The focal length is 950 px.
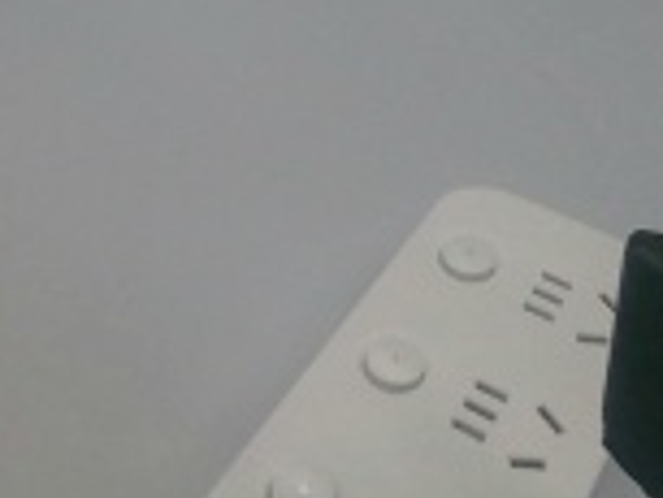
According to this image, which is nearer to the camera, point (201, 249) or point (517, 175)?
point (201, 249)

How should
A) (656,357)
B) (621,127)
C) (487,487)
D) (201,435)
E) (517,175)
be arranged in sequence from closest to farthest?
(656,357)
(487,487)
(201,435)
(517,175)
(621,127)

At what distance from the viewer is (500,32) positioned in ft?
1.291

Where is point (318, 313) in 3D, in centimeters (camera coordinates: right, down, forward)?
(-0.5, 1.9, 28.0)

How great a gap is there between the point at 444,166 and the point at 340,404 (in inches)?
5.28

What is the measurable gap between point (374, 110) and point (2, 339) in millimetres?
161

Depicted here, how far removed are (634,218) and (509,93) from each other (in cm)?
7.1

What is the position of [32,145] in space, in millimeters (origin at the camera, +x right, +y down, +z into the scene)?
(-104, -36, 317)

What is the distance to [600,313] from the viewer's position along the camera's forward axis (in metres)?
0.250

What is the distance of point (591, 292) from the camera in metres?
0.255

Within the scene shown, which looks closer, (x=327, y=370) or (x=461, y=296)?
(x=327, y=370)

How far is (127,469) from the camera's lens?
23.6cm

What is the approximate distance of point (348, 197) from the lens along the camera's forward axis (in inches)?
12.46

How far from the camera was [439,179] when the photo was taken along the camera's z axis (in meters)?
0.327

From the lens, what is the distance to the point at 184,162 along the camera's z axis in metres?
0.320

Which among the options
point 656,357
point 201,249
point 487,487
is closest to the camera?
point 656,357

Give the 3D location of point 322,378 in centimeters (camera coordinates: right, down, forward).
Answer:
(-0.3, 3.0, 22.4)

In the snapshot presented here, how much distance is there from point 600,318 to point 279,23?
195 millimetres

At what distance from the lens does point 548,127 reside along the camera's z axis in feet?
1.159

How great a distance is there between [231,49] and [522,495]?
8.69 inches

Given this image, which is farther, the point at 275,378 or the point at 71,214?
the point at 71,214

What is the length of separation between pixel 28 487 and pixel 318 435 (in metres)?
0.076

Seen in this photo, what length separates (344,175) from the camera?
12.76 inches
